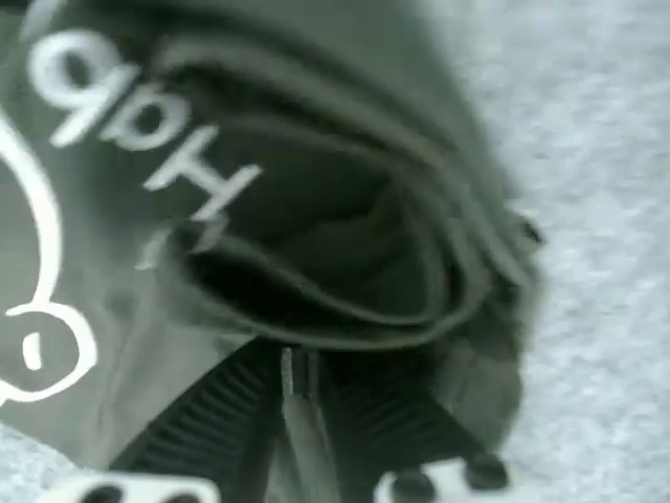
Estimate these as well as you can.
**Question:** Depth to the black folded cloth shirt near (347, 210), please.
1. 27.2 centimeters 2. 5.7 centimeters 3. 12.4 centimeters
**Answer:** 3.

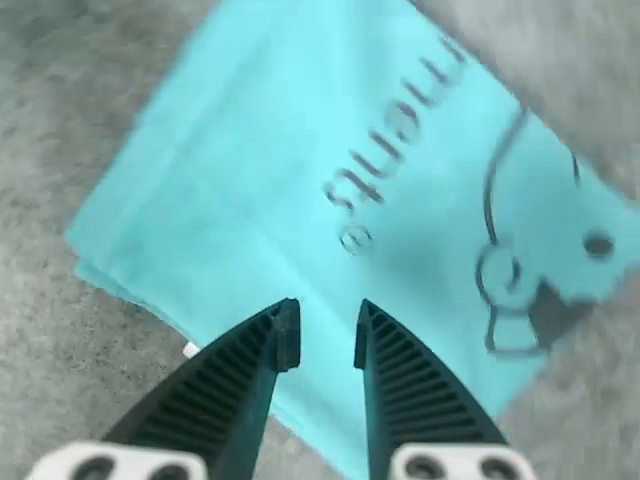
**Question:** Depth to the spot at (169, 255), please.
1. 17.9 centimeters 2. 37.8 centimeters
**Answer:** 1.

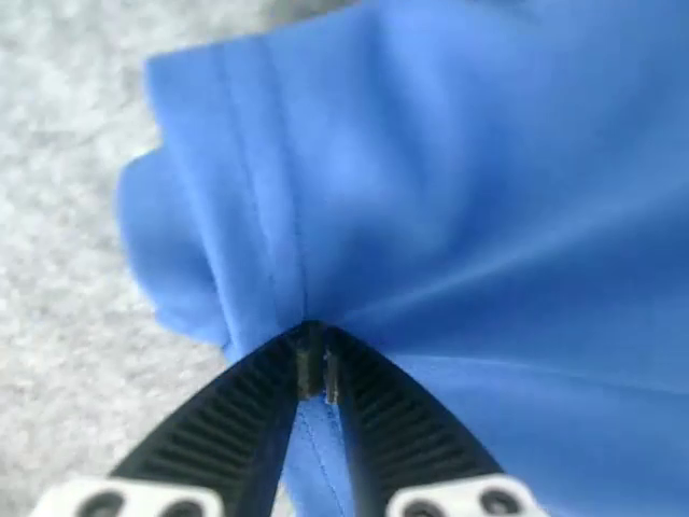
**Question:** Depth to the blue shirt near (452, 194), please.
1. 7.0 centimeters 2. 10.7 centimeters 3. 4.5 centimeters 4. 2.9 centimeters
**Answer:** 2.

